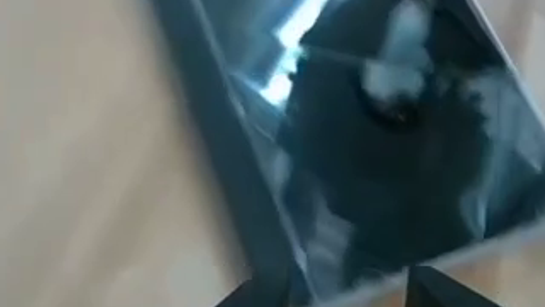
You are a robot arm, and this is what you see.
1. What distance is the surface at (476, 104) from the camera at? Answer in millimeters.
219 mm.
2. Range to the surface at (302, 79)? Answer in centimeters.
18.9 cm from the camera.
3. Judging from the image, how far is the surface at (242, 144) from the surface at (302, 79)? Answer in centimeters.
3.7 cm
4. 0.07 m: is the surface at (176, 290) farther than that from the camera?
yes
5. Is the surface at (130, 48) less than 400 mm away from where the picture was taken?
yes
